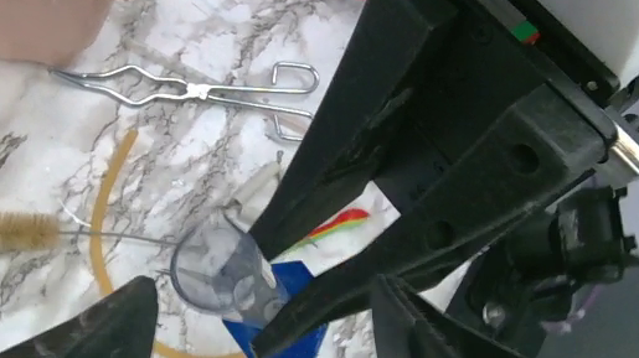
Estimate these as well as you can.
If the robot shifts sideways to the camera's right, does it go toward or away from the long tan rubber tube?
Away from
In a selfie-style mirrored version of this photo, is the long tan rubber tube on the right side?
Yes
